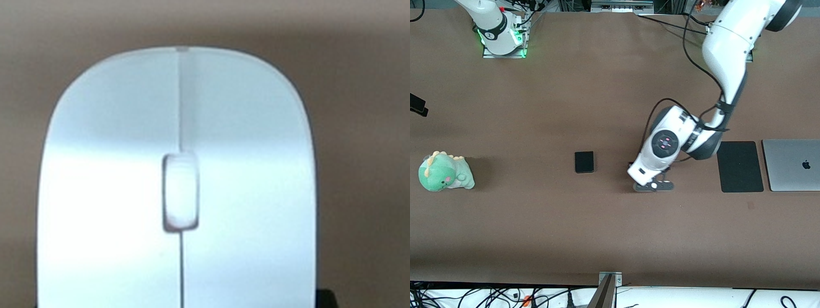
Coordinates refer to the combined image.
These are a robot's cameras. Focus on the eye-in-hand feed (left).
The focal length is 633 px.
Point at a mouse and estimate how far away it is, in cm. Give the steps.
Pixel: (175, 256)
Opposite edges: (37, 264), (316, 252)
Size in the image = √((316 - 37)² + (264 - 252)²) = 279 px
Real size ≈ 5.8 cm
Distance from the camera = focal length × real size / size in the image = 633 × 5.8 / 279 = 13.2 cm
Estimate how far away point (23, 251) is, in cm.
21.2
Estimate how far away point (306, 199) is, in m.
0.134
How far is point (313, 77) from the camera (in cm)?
20.4
